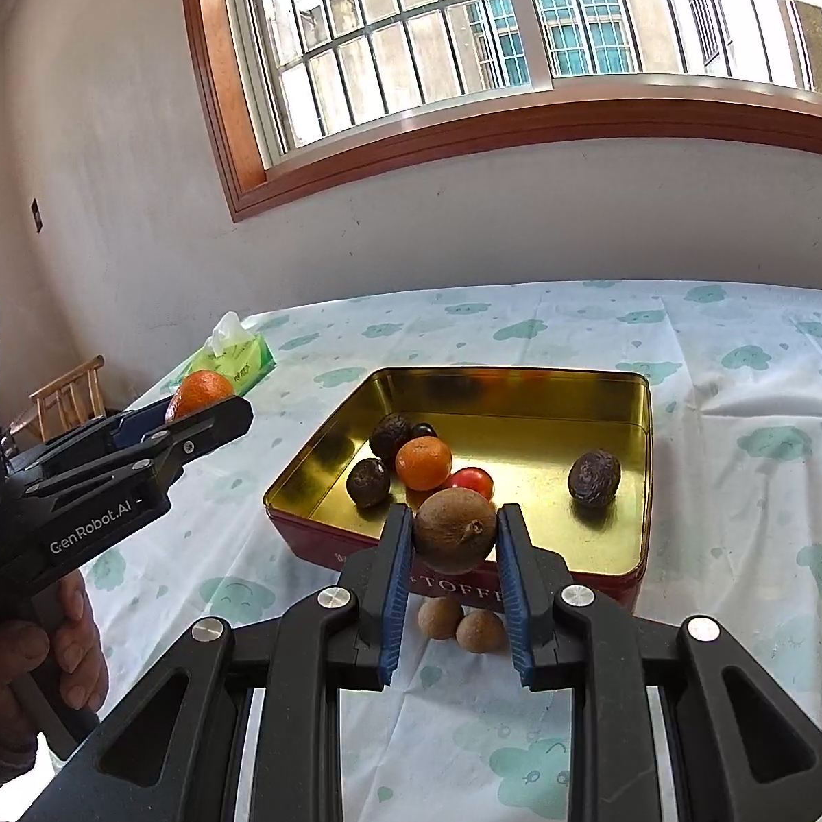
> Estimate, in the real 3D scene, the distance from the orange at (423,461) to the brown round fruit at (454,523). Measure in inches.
7.4 in
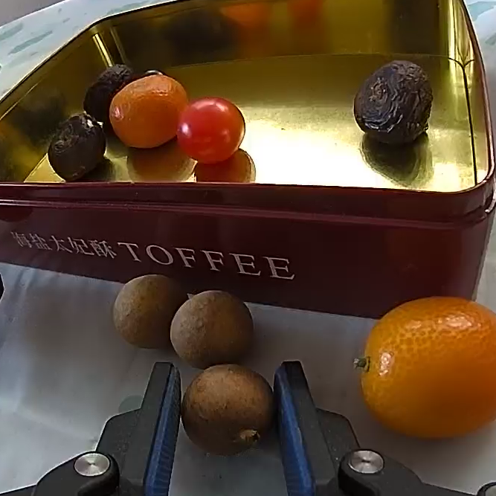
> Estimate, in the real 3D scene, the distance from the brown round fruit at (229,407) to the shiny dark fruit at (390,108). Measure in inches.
5.2 in
